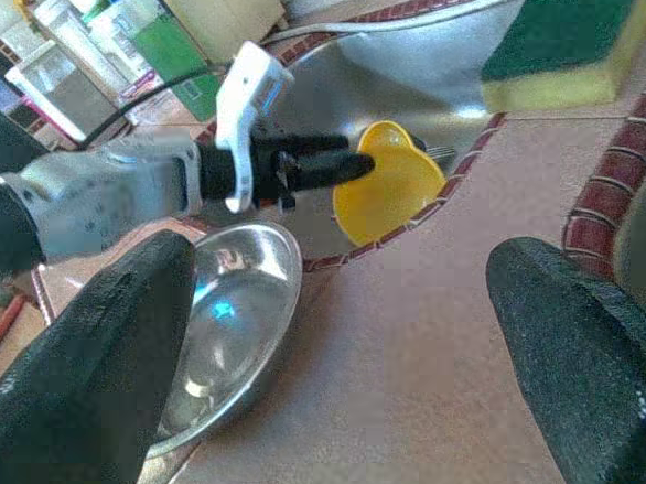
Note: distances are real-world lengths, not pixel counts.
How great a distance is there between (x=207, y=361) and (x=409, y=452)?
136mm

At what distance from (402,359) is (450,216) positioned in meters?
0.08

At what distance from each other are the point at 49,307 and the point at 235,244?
0.30 metres

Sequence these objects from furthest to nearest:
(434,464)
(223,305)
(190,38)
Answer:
(190,38) > (223,305) > (434,464)

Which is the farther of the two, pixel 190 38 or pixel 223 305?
pixel 190 38

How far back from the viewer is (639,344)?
61 millimetres

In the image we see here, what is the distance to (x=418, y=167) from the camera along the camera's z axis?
40.9cm

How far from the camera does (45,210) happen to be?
234 mm

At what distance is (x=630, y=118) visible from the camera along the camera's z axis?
0.673 feet

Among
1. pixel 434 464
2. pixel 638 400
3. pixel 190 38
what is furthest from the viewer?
pixel 190 38

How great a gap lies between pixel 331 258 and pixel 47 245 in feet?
0.51

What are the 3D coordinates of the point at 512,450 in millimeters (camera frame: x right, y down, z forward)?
(60, 66, 144)

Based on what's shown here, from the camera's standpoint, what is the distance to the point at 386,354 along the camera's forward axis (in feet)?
0.63

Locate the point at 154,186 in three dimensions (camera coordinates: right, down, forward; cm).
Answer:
(-10.7, -3.5, 27.9)

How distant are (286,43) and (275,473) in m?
0.59

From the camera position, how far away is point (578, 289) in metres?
0.07

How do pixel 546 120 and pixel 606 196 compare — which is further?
pixel 546 120

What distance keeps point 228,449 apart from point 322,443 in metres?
0.05

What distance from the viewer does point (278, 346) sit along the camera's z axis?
7.77 inches

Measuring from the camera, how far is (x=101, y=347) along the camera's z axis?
59 mm

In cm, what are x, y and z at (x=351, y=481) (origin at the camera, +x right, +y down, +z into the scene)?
(1.0, 8.8, 16.5)

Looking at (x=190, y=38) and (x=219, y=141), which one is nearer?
(x=219, y=141)

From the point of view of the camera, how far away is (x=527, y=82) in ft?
0.78
